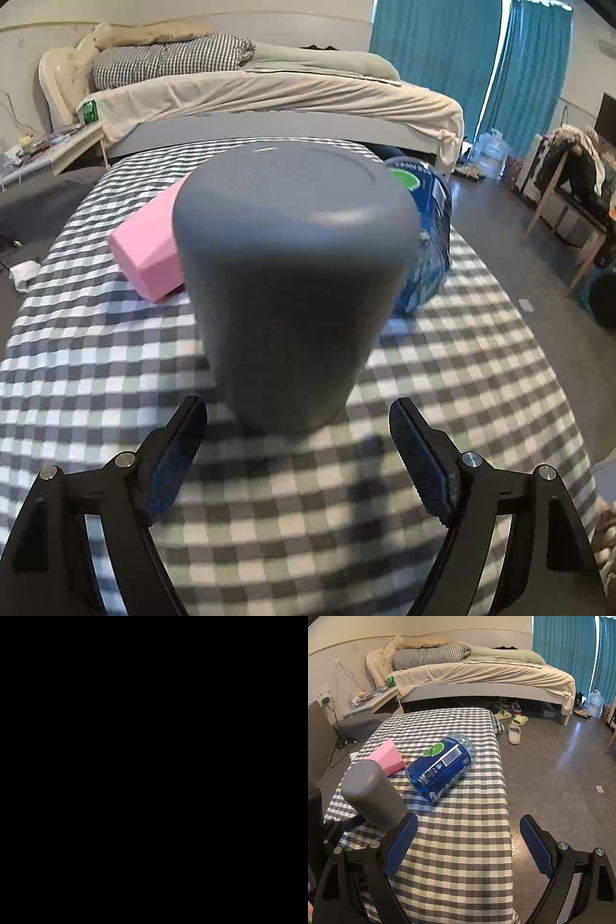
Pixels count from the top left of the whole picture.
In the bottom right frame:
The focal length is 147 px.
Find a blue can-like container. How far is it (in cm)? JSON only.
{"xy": [443, 768], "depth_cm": 20.8}
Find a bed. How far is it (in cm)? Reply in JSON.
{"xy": [481, 675], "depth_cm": 111.0}
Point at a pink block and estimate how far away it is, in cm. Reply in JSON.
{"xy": [388, 758], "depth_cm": 24.6}
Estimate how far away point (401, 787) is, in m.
0.26
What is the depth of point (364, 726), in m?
0.69
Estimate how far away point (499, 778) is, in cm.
25.9
